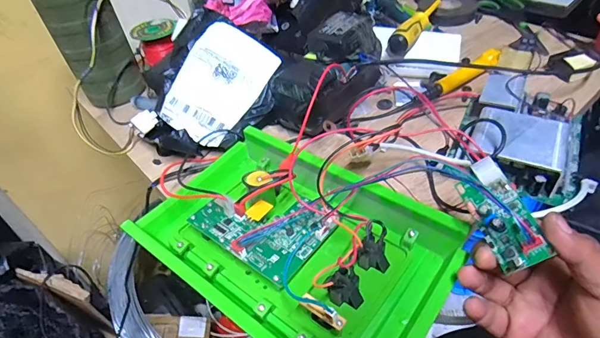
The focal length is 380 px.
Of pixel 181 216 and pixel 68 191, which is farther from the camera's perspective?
pixel 68 191

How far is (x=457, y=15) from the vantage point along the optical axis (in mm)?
640

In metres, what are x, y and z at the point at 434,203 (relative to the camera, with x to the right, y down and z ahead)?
(0.131, 0.034, 0.374)

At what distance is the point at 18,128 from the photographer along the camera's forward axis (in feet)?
2.234

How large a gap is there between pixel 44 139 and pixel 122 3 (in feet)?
1.034

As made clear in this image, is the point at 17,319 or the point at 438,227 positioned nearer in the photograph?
the point at 438,227

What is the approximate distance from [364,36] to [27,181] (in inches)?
26.72

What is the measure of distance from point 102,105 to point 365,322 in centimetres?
47.4

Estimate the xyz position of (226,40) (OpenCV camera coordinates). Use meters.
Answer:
(-0.091, -0.160, 0.477)

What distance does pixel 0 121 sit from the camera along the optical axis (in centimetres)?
66.3

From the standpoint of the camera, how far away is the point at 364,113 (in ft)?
1.564

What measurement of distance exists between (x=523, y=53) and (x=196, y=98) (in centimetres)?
41.2

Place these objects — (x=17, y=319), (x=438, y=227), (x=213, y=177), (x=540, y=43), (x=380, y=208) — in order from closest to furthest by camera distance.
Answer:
(x=438, y=227) < (x=380, y=208) < (x=213, y=177) < (x=540, y=43) < (x=17, y=319)

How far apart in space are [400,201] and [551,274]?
0.121 m

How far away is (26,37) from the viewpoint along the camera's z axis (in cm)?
62.3

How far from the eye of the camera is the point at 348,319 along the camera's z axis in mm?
289

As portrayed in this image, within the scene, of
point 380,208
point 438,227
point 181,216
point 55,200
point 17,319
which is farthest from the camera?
point 55,200

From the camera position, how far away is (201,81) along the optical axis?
0.471 metres

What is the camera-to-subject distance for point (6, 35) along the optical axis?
0.608 m

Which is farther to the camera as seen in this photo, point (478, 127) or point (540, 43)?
point (540, 43)

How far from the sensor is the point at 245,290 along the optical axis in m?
0.312

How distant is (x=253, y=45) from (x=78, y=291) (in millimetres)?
498

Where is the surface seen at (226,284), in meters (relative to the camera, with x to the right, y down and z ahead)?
(-0.061, 0.095, 0.317)
